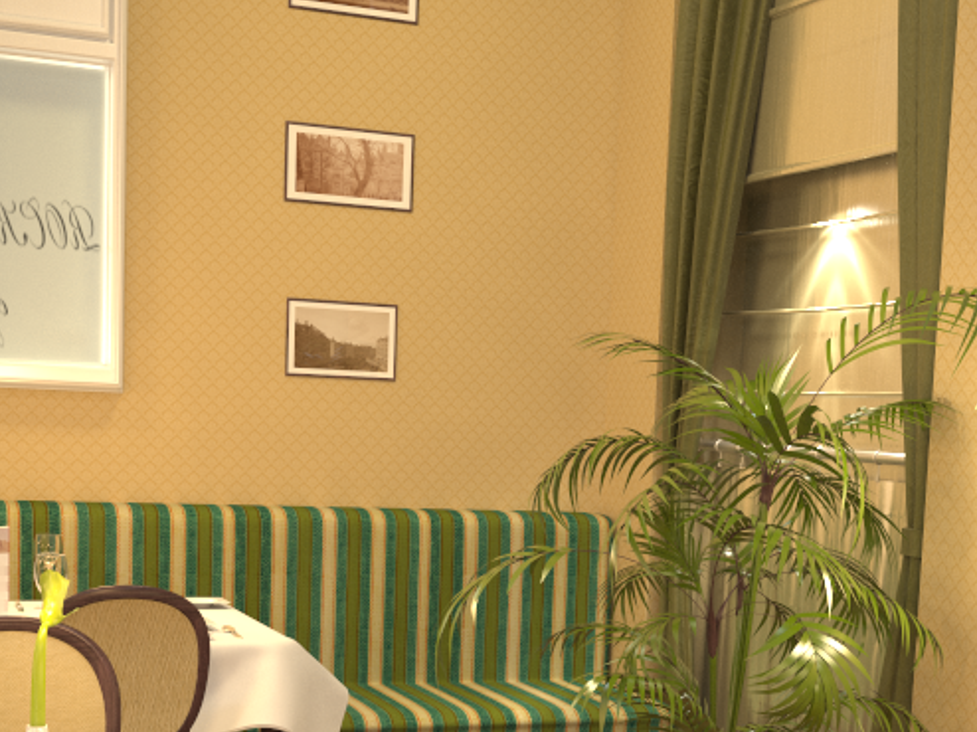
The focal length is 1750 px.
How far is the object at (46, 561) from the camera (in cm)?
542.3
